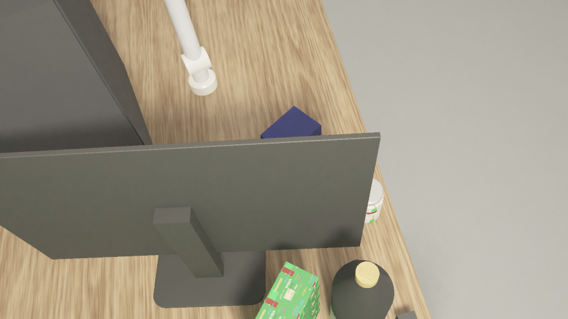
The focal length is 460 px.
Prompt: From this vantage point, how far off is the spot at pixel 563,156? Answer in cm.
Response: around 189.7 centimetres

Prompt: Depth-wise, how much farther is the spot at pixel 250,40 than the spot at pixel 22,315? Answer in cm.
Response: around 34.7 centimetres

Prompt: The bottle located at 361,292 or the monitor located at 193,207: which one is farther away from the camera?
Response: the monitor

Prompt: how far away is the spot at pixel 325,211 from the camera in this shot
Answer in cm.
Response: around 71.6 centimetres

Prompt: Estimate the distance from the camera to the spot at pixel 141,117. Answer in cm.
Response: around 108.7 centimetres

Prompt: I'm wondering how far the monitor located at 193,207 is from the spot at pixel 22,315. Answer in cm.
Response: around 49.3 centimetres

